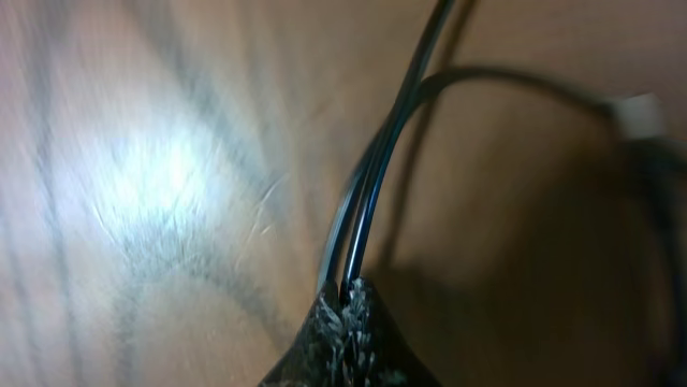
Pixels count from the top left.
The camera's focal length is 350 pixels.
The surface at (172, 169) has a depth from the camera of 4 inches.
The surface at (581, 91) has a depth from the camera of 4 inches.
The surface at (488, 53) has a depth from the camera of 4 inches.
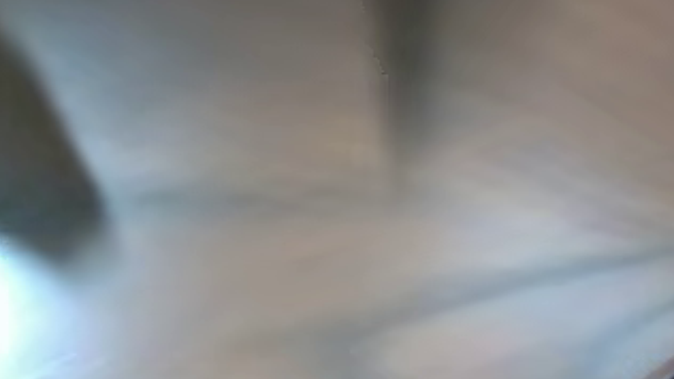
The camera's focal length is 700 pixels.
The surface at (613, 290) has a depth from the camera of 7 inches.
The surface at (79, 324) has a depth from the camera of 4 inches.
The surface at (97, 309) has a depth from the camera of 4 inches.
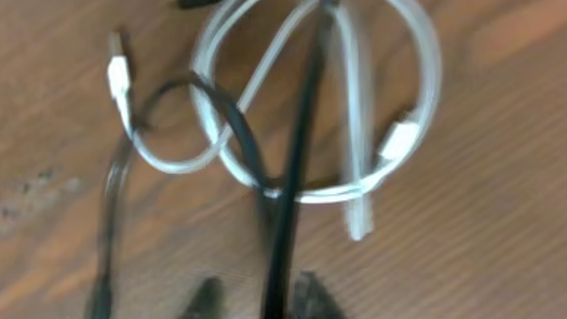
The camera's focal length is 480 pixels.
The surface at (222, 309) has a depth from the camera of 8 inches.
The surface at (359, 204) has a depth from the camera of 9 inches.
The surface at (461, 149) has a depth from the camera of 9 inches.
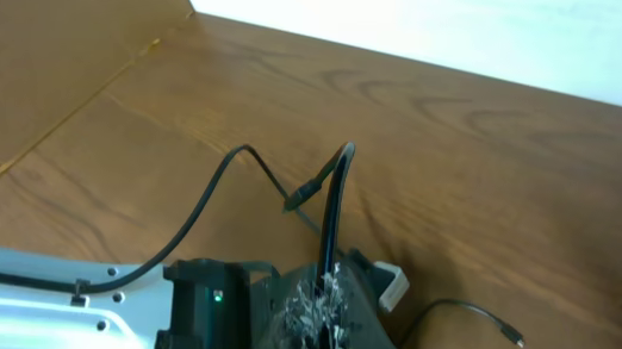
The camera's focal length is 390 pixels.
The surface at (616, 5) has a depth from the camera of 19 inches.
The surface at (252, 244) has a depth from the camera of 23 inches.
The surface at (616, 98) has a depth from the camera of 22 inches.
